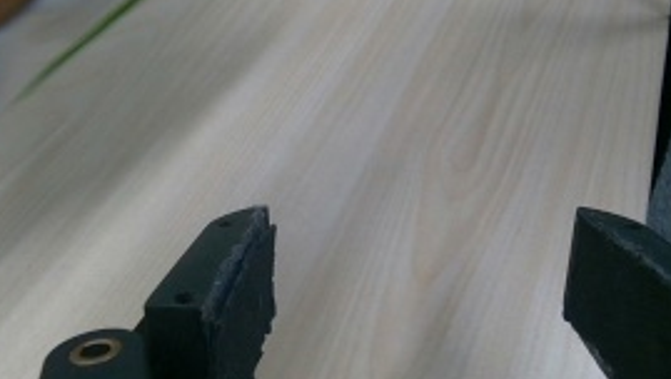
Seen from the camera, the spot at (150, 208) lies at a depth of 0.204 metres.
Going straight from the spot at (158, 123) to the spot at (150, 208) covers 0.043 metres.
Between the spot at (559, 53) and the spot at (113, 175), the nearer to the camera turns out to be the spot at (113, 175).
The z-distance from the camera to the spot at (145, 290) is 0.183 metres.
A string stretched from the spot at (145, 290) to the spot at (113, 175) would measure 0.054 metres.
